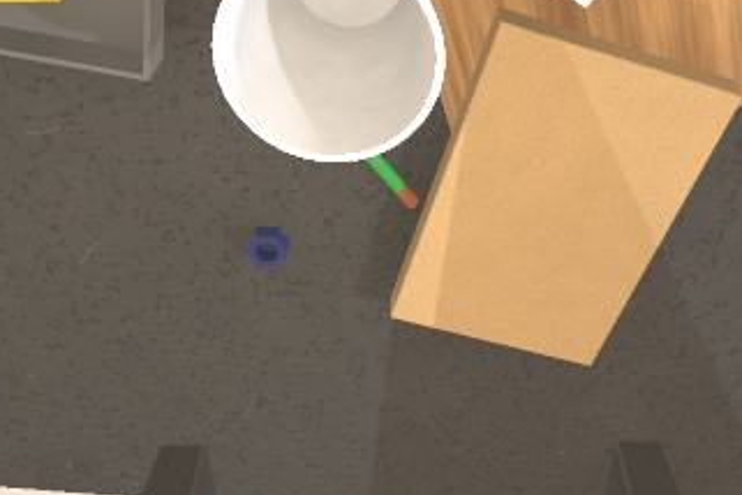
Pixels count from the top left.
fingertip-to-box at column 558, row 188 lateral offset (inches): right by 2.9
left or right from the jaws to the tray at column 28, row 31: left
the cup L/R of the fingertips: left
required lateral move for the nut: left
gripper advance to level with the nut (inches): 11.6
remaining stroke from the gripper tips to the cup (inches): 11.1
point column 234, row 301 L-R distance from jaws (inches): left by 3.9
